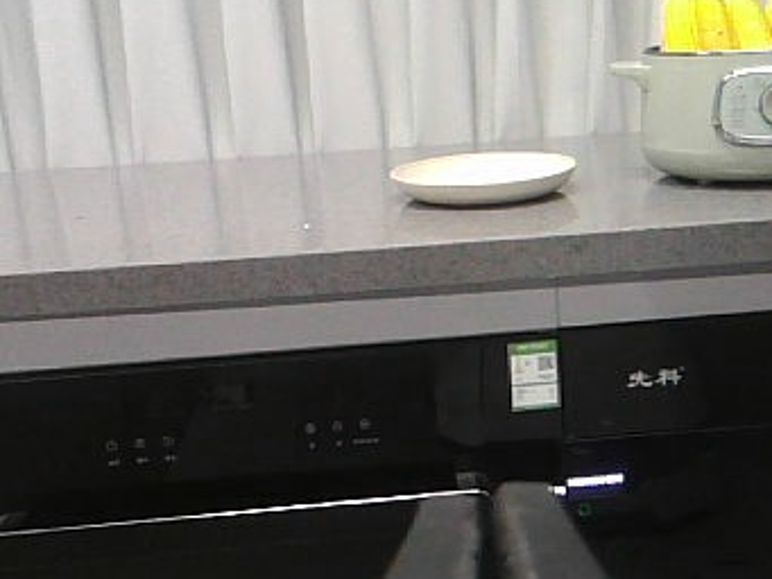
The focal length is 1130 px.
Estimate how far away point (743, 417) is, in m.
1.046
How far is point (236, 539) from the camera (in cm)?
102.3
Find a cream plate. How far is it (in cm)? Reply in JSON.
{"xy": [469, 188], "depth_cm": 109.0}
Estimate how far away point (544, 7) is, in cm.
156.0
